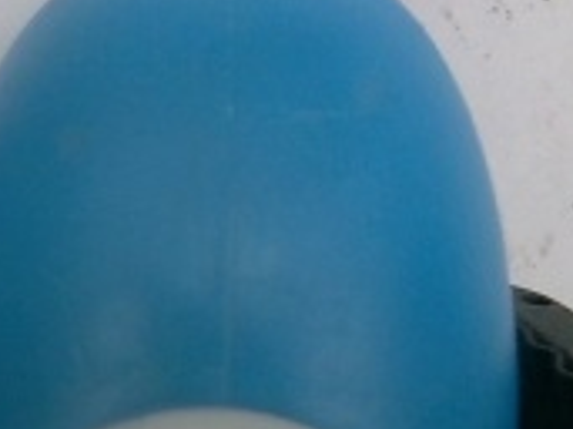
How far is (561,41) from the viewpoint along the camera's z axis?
0.225 m

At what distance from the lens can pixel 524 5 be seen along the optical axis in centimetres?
22.2

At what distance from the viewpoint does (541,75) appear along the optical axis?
22.6 cm

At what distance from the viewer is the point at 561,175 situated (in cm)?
23.2

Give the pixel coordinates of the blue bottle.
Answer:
[222,236]

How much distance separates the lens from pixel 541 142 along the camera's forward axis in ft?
0.753

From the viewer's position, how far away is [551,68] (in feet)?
0.741
